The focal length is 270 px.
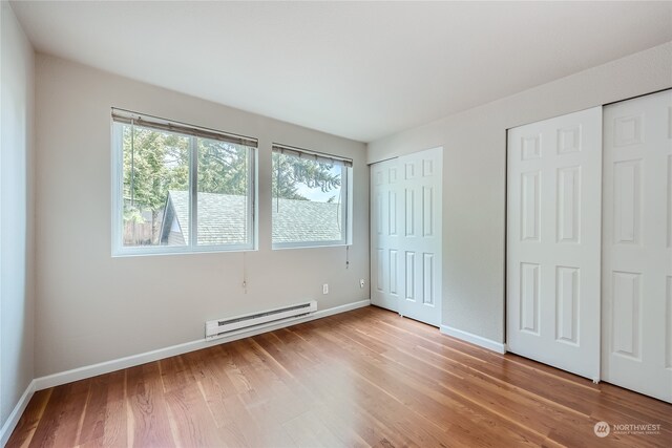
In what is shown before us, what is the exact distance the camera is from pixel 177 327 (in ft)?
8.09

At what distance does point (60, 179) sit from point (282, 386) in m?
2.21

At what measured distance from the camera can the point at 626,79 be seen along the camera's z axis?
6.25ft

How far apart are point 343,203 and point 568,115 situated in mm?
2462

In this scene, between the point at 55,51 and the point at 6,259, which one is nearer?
the point at 6,259

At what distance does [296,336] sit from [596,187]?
9.52 feet

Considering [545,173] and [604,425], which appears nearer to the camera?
[604,425]

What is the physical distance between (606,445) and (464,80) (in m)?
2.48

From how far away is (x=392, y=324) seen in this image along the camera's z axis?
324 centimetres

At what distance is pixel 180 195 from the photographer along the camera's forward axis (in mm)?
2527

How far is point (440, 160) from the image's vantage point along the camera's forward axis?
306 cm

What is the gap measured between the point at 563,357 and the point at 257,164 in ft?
10.7

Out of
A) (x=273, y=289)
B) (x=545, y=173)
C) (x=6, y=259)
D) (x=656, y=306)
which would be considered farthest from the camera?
(x=273, y=289)

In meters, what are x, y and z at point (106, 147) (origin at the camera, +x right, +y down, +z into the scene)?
(-1.80, -0.60, 2.15)

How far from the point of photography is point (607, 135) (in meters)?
2.02

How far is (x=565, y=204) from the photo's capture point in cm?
220

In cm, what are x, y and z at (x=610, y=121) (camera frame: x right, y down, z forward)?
(202, -76, 201)

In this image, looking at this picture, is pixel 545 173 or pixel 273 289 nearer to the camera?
pixel 545 173

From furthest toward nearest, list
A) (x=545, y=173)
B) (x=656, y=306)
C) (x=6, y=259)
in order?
(x=545, y=173) > (x=656, y=306) > (x=6, y=259)

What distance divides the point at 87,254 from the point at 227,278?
3.56 feet

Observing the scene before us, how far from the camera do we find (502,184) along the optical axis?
2.52 meters

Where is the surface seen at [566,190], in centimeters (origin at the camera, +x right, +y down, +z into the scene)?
(185, -27, 219)

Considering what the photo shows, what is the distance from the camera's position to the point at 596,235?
80.0 inches
